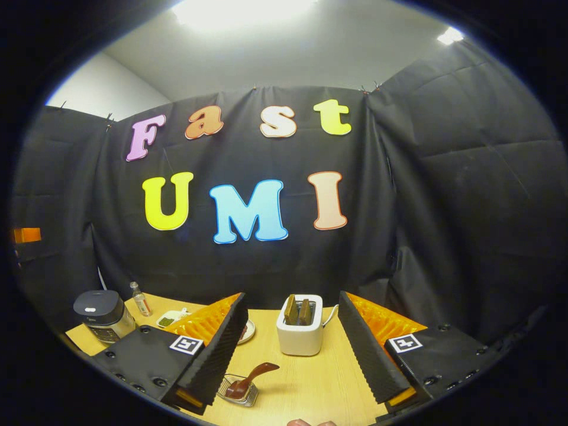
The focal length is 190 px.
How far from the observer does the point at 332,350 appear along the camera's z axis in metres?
0.432

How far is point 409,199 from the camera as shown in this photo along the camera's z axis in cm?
78.4

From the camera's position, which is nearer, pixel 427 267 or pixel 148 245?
pixel 427 267

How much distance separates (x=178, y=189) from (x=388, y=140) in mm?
1181

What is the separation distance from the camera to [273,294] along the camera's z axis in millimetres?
902

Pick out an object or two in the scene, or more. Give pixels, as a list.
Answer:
- wire chopstick holder (238, 393)

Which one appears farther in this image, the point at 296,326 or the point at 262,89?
the point at 262,89

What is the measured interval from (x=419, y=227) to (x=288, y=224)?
63.7cm

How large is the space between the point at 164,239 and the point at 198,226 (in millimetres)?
230

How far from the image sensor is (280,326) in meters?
0.431

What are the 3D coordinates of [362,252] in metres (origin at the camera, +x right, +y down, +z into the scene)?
(0.413, 0.233, 0.920)

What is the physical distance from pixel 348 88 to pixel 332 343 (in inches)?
59.69

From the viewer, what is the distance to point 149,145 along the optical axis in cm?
87.9

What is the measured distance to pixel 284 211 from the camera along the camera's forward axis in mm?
913

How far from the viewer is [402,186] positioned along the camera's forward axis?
0.829 m

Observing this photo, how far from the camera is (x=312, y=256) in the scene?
92.0 centimetres

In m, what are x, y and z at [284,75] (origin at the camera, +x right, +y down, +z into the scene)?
(-0.010, -1.062, 0.966)

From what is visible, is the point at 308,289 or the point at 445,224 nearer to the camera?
the point at 445,224
